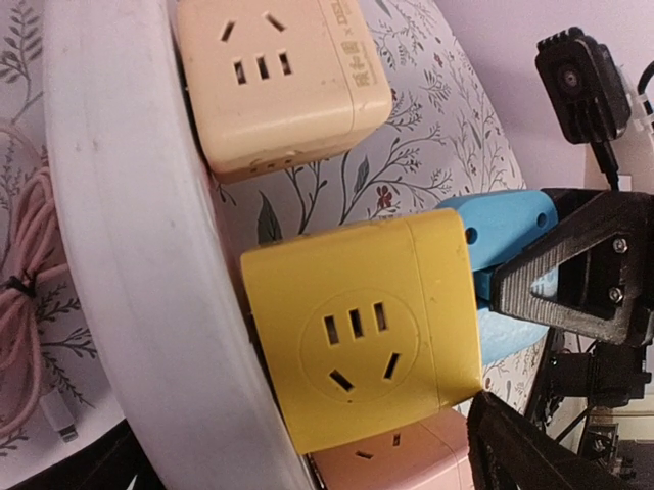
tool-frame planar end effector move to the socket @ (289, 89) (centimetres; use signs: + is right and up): (-0.9, +8.6)
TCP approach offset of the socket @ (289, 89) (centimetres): 2.4
